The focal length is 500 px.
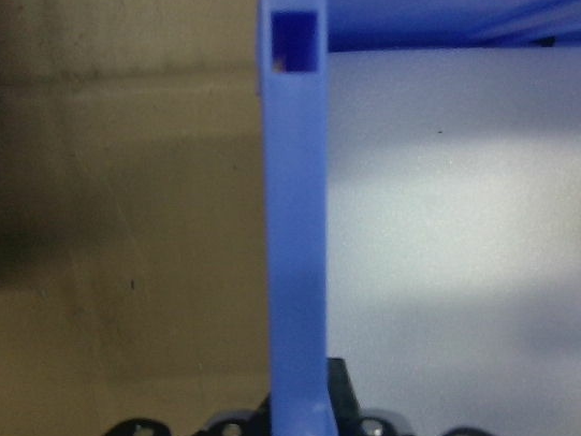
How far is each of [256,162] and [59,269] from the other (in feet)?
0.473

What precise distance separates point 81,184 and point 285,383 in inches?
9.76

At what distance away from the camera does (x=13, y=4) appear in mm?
279

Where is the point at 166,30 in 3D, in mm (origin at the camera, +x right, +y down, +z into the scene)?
(-73, -111, 290)

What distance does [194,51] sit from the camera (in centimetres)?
29.4

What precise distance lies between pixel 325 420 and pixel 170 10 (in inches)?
10.17

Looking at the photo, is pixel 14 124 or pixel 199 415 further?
pixel 199 415

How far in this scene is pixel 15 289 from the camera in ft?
1.041

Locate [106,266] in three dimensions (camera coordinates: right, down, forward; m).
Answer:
(-0.119, 0.032, 0.319)

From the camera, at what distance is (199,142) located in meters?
0.306

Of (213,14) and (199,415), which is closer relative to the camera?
(213,14)

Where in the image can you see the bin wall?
(299,255)

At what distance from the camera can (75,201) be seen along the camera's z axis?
30.8 centimetres

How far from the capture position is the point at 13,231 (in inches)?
12.15

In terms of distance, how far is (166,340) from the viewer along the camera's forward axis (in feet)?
1.097

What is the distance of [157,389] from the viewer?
0.342m

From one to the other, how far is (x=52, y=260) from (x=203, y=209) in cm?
10.3
